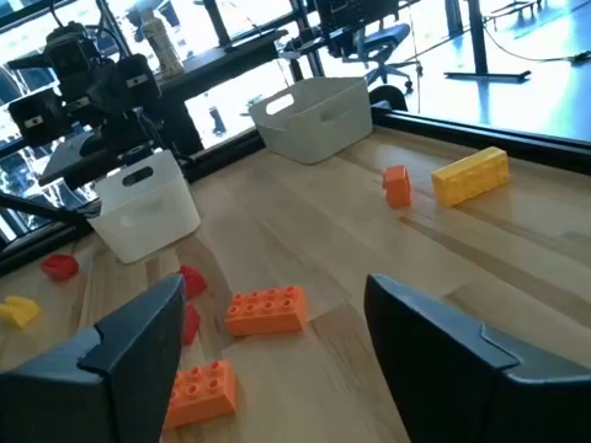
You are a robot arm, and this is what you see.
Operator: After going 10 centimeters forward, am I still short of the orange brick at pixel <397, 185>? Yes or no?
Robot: yes
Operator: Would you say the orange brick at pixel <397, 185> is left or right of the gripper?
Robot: The orange brick at pixel <397, 185>? right.
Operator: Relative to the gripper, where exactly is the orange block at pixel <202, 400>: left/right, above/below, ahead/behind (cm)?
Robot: Looks like 4 centimeters left, 15 centimeters down and 12 centimeters forward.
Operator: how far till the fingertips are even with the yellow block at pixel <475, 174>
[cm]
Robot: About 26 centimeters along the axis.
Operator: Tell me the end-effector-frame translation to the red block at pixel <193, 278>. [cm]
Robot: The fingertips will meet the red block at pixel <193, 278> after a gripper-frame move of 6 centimeters left, 15 centimeters down and 28 centimeters forward.
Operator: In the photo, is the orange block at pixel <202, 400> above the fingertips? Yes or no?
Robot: No.
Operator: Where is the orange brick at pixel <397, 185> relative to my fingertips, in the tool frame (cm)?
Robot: In the gripper's frame, the offset from the fingertips to the orange brick at pixel <397, 185> is 15 centimeters right, 5 centimeters down and 30 centimeters forward.
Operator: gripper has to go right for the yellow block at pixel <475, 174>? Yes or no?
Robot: yes
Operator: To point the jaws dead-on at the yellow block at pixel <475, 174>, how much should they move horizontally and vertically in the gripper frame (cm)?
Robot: The sideways and vertical offset from the gripper's axis to the yellow block at pixel <475, 174> is 21 centimeters right and 3 centimeters down.
